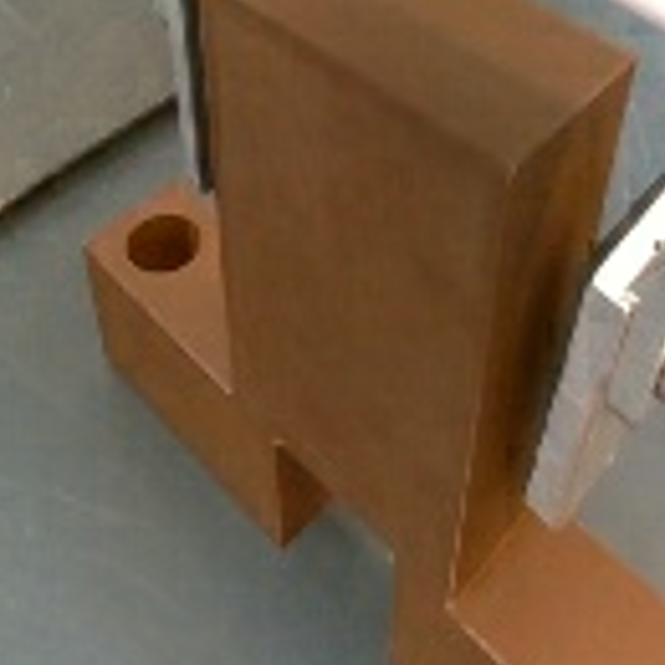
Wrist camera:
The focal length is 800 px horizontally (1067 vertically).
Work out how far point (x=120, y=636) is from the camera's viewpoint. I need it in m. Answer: Approx. 0.176 metres
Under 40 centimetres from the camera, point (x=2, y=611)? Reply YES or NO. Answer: YES
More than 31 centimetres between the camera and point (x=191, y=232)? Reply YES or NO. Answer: NO
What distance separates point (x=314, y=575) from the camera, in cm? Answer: Approx. 18.6 centimetres
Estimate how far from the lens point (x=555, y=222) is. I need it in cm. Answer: Approx. 11.4 centimetres
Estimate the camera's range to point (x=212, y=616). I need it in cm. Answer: Approx. 17.9 centimetres
